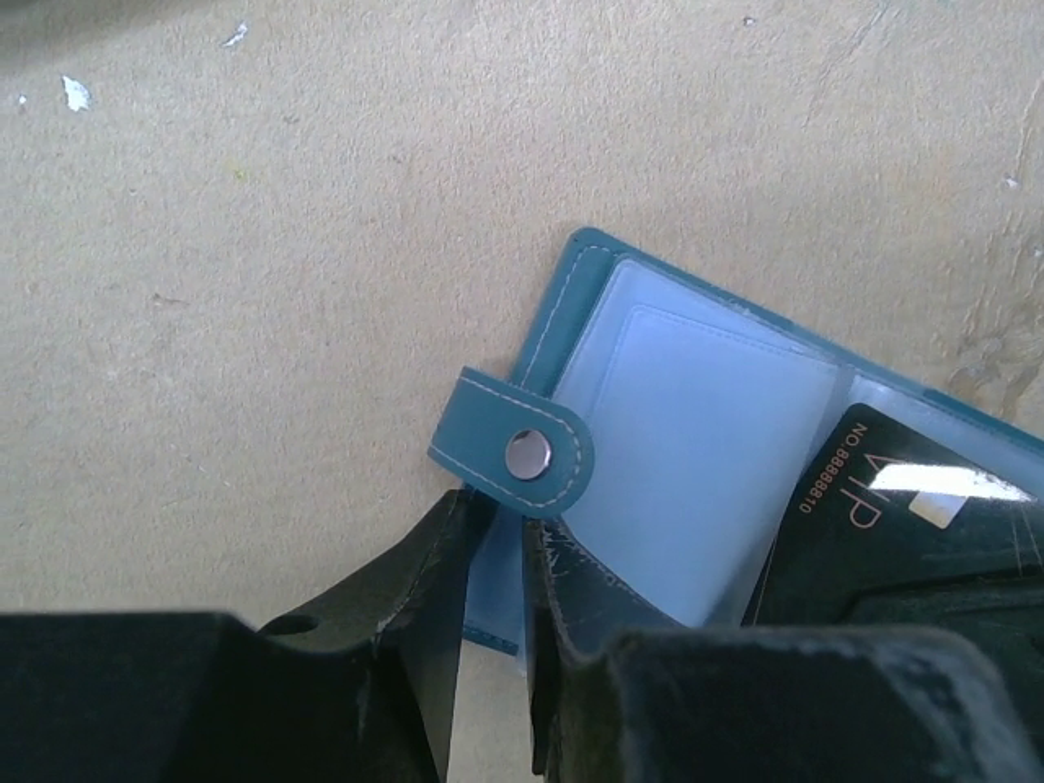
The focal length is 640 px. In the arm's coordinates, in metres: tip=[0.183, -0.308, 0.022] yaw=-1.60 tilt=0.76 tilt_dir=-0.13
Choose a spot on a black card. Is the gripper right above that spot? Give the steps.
Black card: at (889, 513)
Spot straight below the gripper: (494, 503)
Offset right in the image ≈ 0.090 m
Offset up in the image ≈ 0.000 m
Image right, in the arm's axes = (cos(yaw), sin(yaw)) = (cos(-1.60), sin(-1.60)) = (-0.029, -1.000)
Image up, in the arm's axes = (-sin(yaw), cos(yaw)) = (1.000, -0.029)
Move = offset right · image right + offset up · image up = 0.090 · (-0.029, -1.000) + 0.000 · (1.000, -0.029) = (-0.003, -0.090) m
New position = tip + move = (0.183, -0.308) + (-0.003, -0.090) = (0.180, -0.398) m
Length of the move = √((-0.003)² + (-0.090)²) = 0.090 m
Lined up (within 0.02 m)? 0.090 ≥ 0.02, so no
